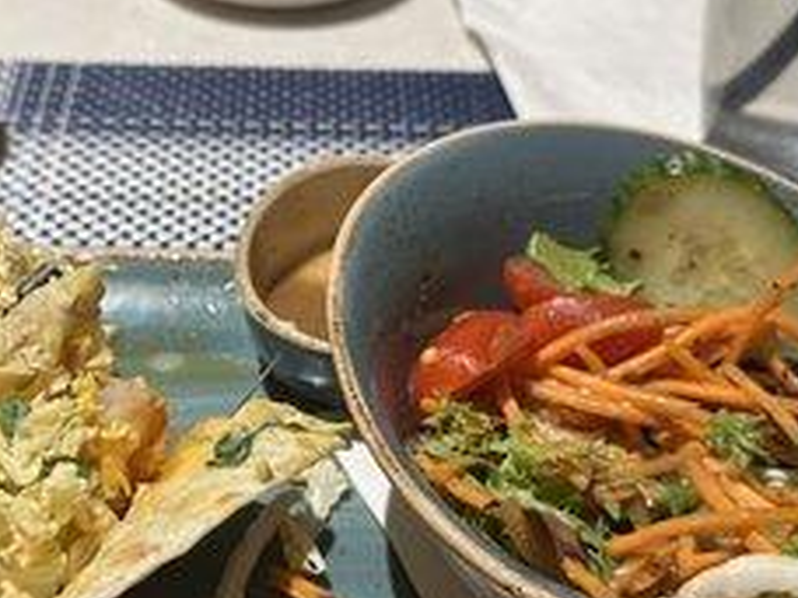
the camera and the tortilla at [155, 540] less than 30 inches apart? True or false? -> true
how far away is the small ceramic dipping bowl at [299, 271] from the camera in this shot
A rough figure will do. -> 18 inches
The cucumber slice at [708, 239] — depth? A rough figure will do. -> 16 inches
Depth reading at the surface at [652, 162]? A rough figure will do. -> 16 inches
